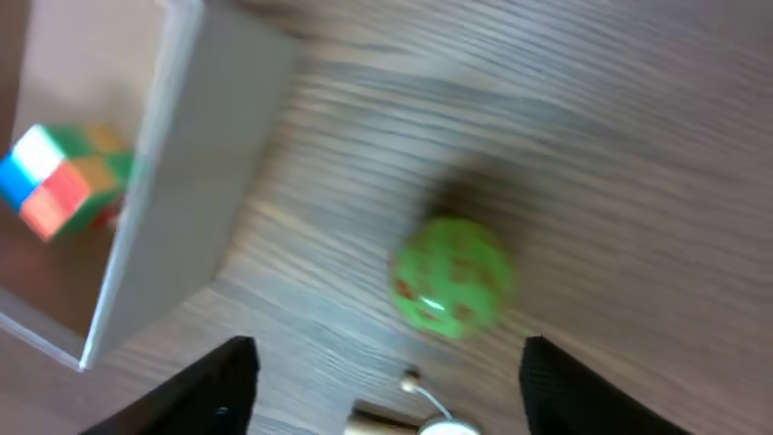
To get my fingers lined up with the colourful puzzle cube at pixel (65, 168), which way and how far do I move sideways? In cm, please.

Left: 18.7 centimetres

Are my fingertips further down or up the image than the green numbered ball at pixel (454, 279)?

Down

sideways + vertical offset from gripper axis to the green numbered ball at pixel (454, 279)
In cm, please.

Right: 3.3 centimetres, then down: 3.3 centimetres

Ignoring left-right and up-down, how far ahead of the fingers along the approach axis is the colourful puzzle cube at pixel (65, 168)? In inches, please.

~5.7 inches

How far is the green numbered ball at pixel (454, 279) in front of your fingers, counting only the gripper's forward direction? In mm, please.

~84 millimetres

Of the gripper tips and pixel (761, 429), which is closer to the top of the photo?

The gripper tips

